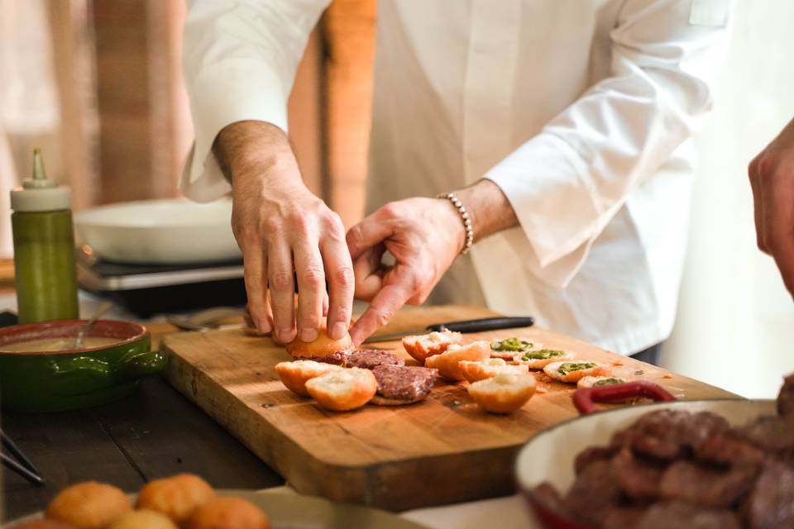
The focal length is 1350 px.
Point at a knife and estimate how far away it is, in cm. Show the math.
Position in the image: (463, 326)
Opposite edges: (364, 341), (534, 318)
Apparent span = √((534 - 364)² + (341 - 318)²) = 172 px
Actual span ≈ 17.7 cm
Distance from the camera = focal length × actual span / apparent span = 1350 × 17.7 / 172 = 138.9 cm
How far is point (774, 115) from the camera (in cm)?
177.2
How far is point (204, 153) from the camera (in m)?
1.472
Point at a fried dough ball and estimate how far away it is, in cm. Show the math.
Position in the image: (175, 496)
Opposite edges: (136, 502), (214, 491)
Apparent span = √((214 - 136)² + (502 - 491)²) = 79 px
Actual span ≈ 5.4 cm
Distance from the camera = focal length × actual span / apparent span = 1350 × 5.4 / 79 = 92.3 cm
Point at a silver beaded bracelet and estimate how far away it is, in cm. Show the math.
Position in the image: (464, 217)
Opposite edges: (451, 193), (471, 248)
Apparent span = √((471 - 451)² + (248 - 193)²) = 59 px
Actual span ≈ 6.0 cm
Distance from the camera = focal length × actual span / apparent span = 1350 × 6.0 / 59 = 137.3 cm
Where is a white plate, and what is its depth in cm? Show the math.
Position in the image: (159, 232)
Opposite edges: (74, 226), (233, 235)
Apparent span = √((233 - 74)² + (235 - 226)²) = 159 px
Actual span ≈ 20.4 cm
Distance from the camera = focal length × actual span / apparent span = 1350 × 20.4 / 159 = 173.2 cm
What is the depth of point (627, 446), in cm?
91.9
